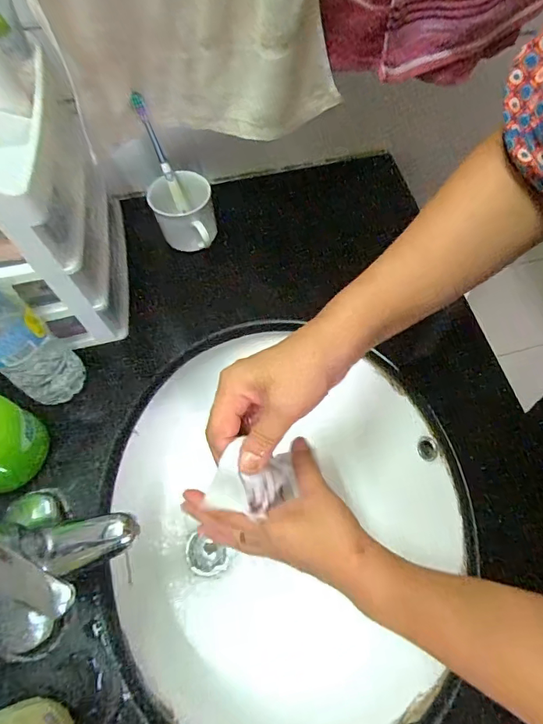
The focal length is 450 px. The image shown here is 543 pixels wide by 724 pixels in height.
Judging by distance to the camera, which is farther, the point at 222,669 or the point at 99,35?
the point at 222,669

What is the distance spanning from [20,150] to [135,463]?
15.82 inches

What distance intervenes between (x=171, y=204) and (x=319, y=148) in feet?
0.823

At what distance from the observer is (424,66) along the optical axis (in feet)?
1.369

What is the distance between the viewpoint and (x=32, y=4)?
38.0 centimetres

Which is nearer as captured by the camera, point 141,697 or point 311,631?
point 141,697

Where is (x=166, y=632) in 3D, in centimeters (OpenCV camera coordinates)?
(-11.6, 30.2, 54.1)

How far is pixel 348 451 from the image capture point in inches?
24.84

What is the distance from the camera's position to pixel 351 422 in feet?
2.048

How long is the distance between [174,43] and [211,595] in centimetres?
61.1

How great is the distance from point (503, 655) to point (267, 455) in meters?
0.188

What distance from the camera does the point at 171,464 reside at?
0.664m

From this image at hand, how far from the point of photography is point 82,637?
17.24 inches

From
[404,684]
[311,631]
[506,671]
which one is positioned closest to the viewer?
[506,671]

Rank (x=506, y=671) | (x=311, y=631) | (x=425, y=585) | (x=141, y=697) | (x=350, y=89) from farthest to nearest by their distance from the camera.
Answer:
(x=350, y=89)
(x=311, y=631)
(x=141, y=697)
(x=425, y=585)
(x=506, y=671)

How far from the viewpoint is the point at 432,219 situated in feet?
1.076

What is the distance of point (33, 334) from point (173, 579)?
339 millimetres

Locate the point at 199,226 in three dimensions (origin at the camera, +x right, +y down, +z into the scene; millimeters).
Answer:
(-89, -173, 572)

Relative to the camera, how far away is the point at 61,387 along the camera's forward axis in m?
0.535

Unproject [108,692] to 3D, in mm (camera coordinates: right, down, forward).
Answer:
(-138, 282, 420)

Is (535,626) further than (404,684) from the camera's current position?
No

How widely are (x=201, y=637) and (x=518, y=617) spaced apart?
378 millimetres

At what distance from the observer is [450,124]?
666 mm
